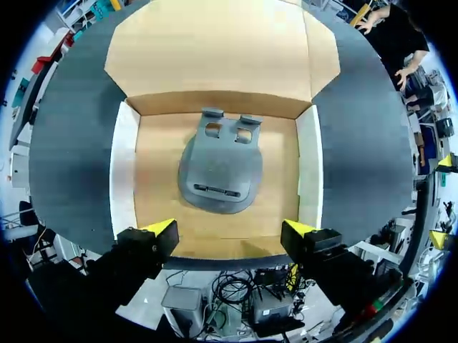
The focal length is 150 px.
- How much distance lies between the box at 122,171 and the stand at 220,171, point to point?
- About 10.6 centimeters
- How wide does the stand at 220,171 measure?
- About 7.8 centimeters
